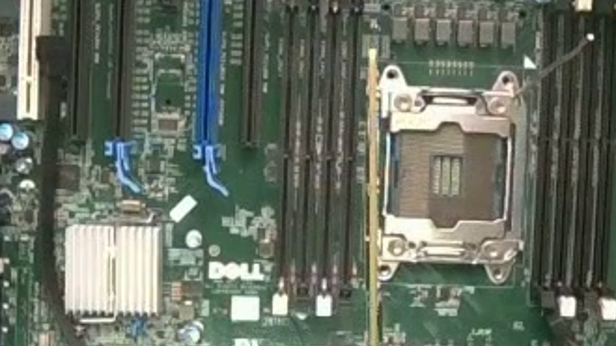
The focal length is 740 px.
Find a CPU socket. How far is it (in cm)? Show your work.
Pixel: (454, 173)
Edges: (447, 263), (453, 89)
Apparent size = √((453 − 447)² + (263 − 89)²) = 174 px
Physical size ≈ 8.4 cm
Distance from the camera = focal length × physical size / apparent size = 740 × 8.4 / 174 = 35.7 cm
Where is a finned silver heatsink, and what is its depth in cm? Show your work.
Pixel: (112, 259)
Edges: (66, 271), (161, 271)
Apparent size = 161 − 66 = 95 px
Physical size ≈ 4.5 cm
Distance from the camera = focal length × physical size / apparent size = 740 × 4.5 / 95 = 35.1 cm
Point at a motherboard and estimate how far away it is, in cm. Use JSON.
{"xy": [238, 10], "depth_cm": 35.3}
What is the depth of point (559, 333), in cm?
34.4
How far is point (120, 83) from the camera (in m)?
0.350
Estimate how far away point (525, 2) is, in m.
0.356
